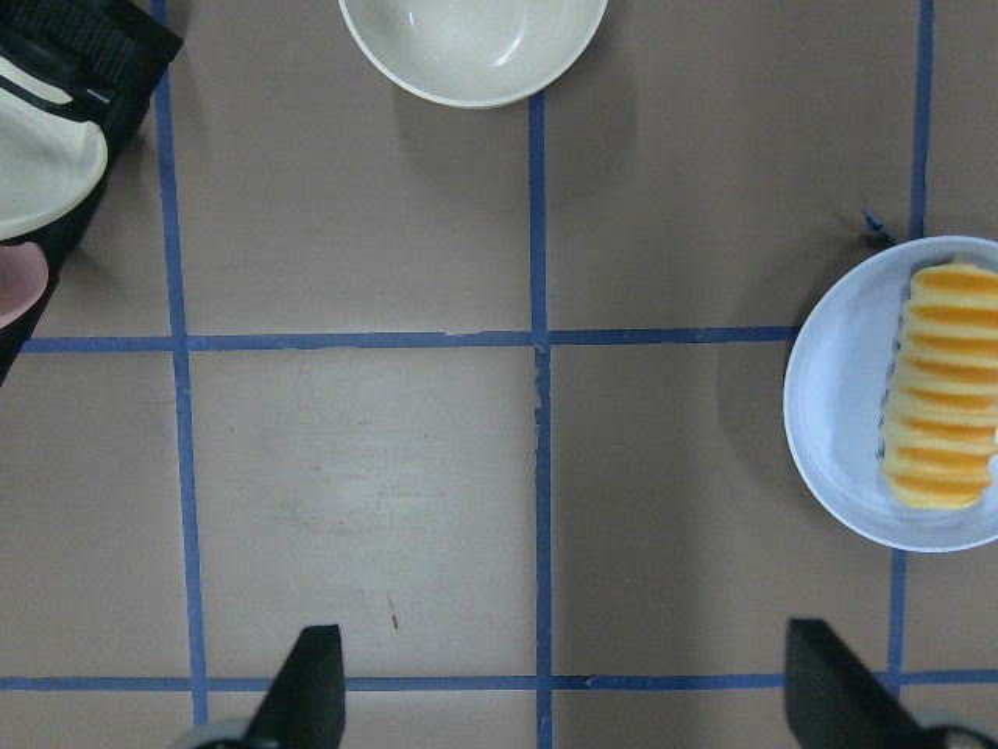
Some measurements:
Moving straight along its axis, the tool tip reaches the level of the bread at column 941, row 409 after 0.277 metres.
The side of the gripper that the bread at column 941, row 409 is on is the right.
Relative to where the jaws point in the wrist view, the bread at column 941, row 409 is 0.007 metres up.
